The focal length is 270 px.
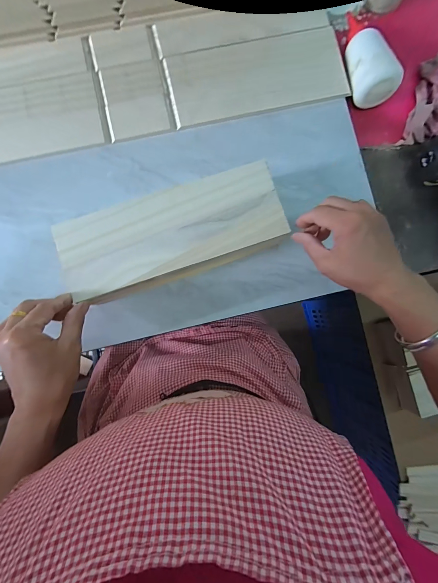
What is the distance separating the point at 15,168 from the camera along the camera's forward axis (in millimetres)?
396

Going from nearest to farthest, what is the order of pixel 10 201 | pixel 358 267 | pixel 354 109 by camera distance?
pixel 358 267 < pixel 10 201 < pixel 354 109

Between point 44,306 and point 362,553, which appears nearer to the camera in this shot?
point 362,553

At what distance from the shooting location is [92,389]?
41.4 centimetres

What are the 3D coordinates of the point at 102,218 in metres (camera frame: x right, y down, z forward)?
(-0.147, -0.093, 0.338)

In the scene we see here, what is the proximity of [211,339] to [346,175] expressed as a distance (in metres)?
0.33

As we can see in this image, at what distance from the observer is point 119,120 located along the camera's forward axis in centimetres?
40.1

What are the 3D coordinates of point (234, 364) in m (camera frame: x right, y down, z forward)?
(0.021, 0.101, 0.373)

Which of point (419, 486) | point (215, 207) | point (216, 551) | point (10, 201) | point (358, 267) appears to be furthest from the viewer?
point (419, 486)

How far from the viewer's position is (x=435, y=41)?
18.10 inches

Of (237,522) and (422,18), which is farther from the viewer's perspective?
(422,18)

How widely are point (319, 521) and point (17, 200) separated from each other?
0.49 m

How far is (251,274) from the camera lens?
394 mm

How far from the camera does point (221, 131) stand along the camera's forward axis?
40.8 centimetres

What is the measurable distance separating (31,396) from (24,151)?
36.6 cm

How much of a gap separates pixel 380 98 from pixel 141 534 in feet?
1.93

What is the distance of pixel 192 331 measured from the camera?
44.2 cm

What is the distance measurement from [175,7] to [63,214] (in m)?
0.36

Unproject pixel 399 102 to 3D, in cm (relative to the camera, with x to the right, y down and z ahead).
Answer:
(30.1, -31.4, 44.5)

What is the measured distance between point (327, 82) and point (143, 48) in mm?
291

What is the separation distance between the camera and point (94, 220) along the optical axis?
0.34 meters

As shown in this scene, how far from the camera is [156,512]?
137mm

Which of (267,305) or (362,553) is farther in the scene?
(267,305)
